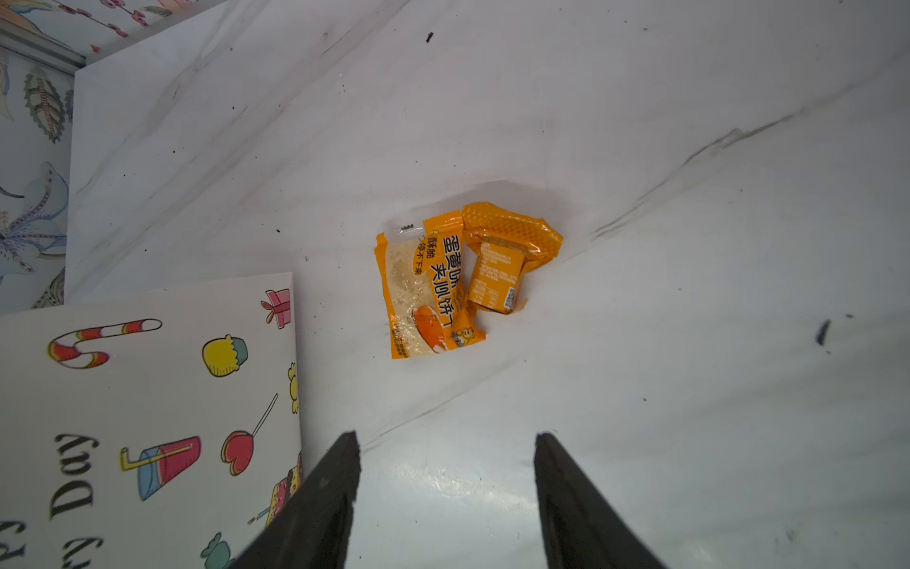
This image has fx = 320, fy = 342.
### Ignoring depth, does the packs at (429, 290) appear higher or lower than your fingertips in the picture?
higher

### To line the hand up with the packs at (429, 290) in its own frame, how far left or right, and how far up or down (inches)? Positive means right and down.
-0.3, 1.1

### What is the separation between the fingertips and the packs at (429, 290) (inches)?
5.5

